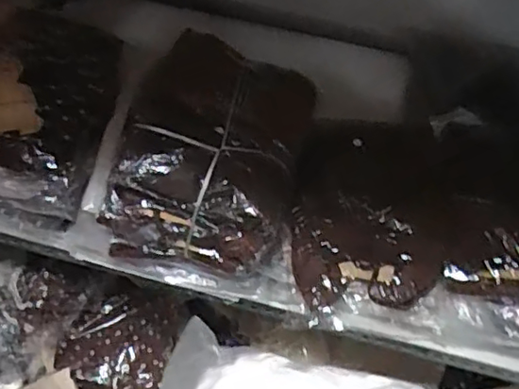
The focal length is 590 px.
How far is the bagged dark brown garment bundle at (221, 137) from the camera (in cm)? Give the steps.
Opposite edges: (213, 35), (152, 260)
Real size ≈ 32.1 cm
Size in pixels = sqrt((213 - 152)^2 + (260 - 35)^2) = 233 px
Depth = focal length * real size / size in pixels = 590 * 32.1 / 233 = 81.3 cm
